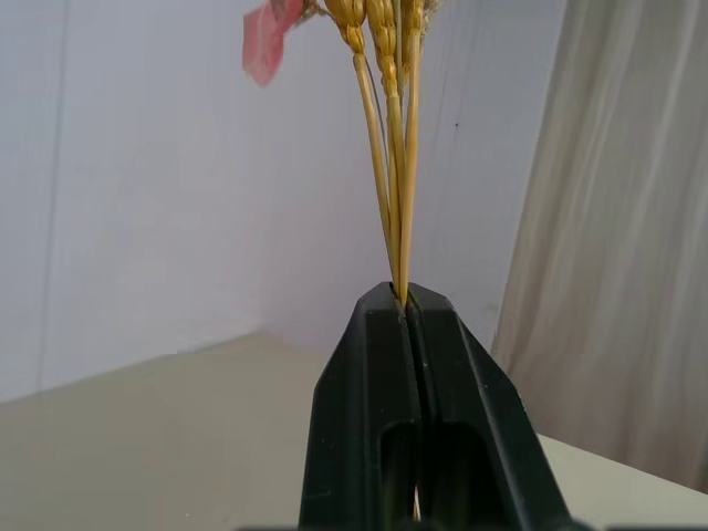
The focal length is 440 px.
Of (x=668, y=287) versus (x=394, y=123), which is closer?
(x=394, y=123)

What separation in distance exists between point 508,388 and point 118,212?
0.556 m

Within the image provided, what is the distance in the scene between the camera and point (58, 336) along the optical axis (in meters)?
0.488

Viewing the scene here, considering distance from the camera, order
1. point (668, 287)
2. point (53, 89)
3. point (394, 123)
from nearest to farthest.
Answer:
point (394, 123)
point (53, 89)
point (668, 287)

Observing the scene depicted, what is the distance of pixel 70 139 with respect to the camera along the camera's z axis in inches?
17.91

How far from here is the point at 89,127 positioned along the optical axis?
18.47 inches

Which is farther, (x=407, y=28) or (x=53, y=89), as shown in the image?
(x=53, y=89)

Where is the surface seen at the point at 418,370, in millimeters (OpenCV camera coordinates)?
(10, 16, 68)

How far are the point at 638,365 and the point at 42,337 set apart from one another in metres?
1.292

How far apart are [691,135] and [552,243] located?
1.351 feet

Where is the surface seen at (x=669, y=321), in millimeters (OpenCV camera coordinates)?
(801, 137, 1093)

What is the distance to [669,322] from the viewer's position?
43.03 inches

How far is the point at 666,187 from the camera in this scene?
3.546 feet

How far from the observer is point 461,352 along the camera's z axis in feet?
0.227

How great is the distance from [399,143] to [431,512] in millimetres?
67

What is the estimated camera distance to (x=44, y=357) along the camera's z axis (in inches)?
18.88

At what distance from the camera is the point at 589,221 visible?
119.6 centimetres
